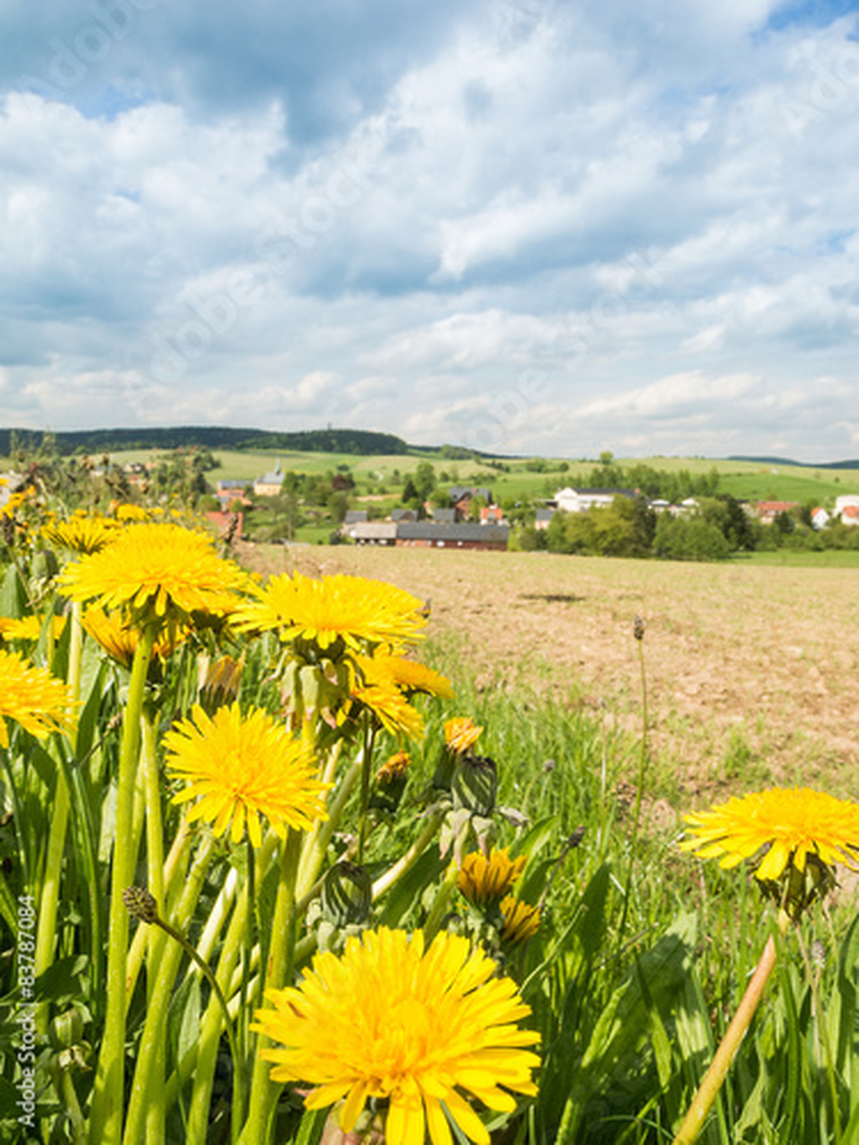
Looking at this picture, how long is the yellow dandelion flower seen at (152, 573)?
4.3 cm

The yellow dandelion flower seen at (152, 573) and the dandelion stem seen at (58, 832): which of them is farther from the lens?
the dandelion stem

